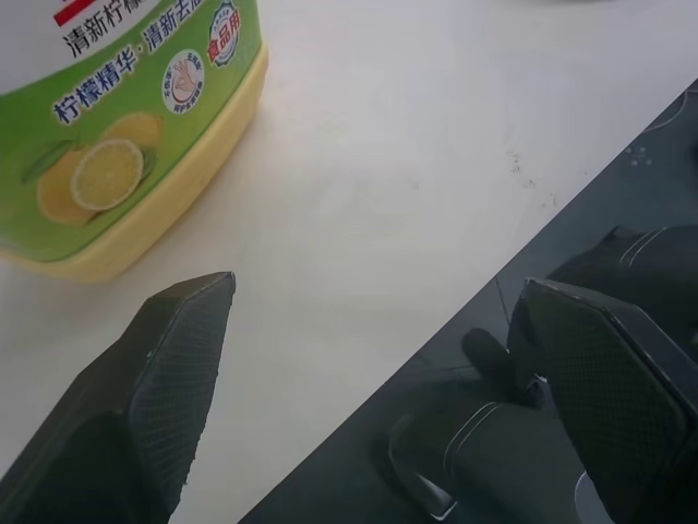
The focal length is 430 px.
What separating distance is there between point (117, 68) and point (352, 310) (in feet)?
0.39

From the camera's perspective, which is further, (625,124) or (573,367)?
(625,124)

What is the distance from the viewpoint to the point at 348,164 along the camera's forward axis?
0.671 feet

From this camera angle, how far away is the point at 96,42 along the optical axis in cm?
11.4

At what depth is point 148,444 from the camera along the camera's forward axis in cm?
6.1

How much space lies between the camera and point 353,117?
21.3 cm

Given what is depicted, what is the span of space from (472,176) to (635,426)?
149 mm

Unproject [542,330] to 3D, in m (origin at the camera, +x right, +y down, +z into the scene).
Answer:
(0.042, 0.015, 0.093)

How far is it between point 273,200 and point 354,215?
39 mm

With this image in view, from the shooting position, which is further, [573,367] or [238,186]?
[238,186]

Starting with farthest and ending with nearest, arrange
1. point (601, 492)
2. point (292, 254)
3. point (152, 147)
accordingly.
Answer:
point (292, 254), point (152, 147), point (601, 492)

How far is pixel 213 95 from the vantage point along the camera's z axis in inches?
6.70

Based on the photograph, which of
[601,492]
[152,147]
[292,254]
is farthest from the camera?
[292,254]

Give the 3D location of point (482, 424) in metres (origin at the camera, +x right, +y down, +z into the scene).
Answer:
(0.110, 0.132, 0.351)

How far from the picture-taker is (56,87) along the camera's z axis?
0.364 feet

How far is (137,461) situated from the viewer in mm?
59

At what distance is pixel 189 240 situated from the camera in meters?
0.19

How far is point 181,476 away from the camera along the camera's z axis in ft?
0.23

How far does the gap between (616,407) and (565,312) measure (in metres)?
0.02

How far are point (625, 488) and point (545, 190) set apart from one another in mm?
153

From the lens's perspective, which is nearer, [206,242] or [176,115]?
[176,115]

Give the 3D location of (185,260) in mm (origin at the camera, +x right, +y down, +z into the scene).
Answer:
(-71, -1, 188)

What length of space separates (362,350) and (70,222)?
0.374 ft
